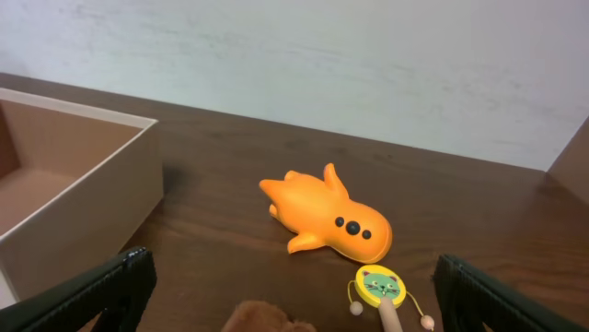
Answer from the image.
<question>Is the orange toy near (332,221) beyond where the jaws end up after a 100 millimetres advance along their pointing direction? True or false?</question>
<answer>True.</answer>
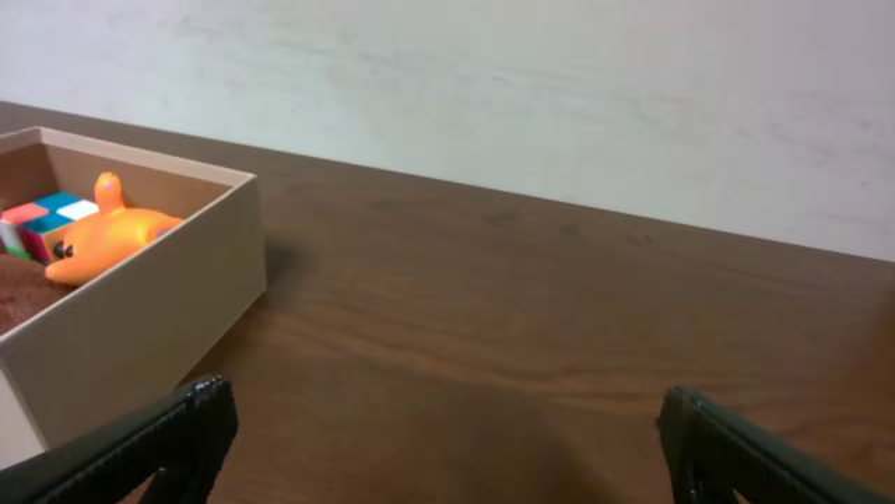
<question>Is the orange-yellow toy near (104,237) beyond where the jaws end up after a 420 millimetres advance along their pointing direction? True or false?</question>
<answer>False.</answer>
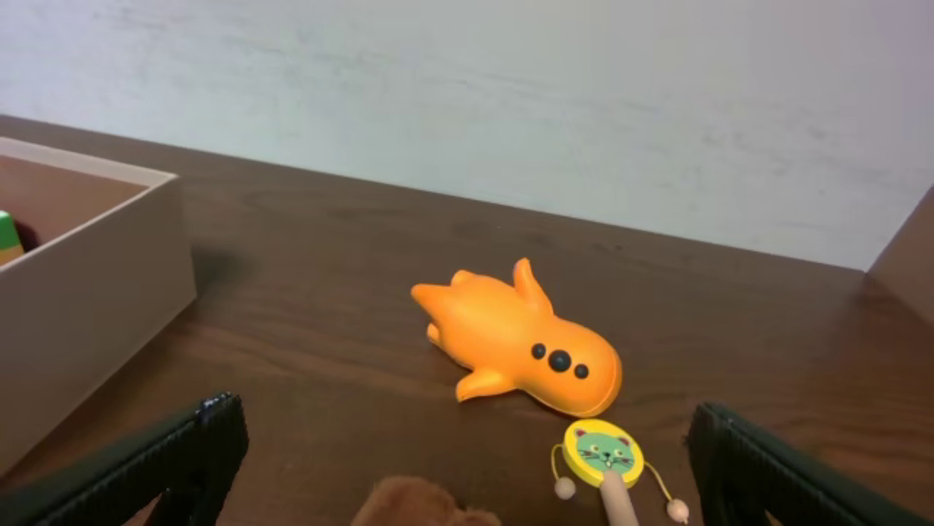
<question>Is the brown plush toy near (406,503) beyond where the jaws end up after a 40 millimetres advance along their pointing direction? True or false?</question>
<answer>True.</answer>
